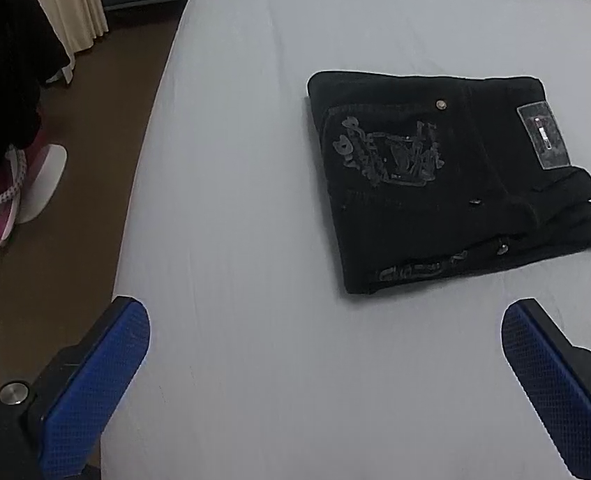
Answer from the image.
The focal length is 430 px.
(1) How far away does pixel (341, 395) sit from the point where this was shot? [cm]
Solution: 23.8
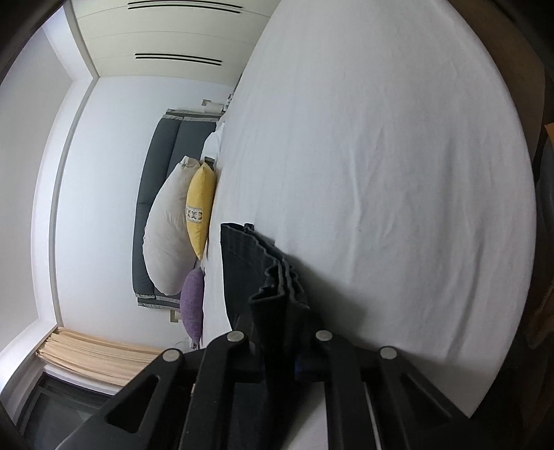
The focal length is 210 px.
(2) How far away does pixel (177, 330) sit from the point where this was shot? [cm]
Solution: 226.2
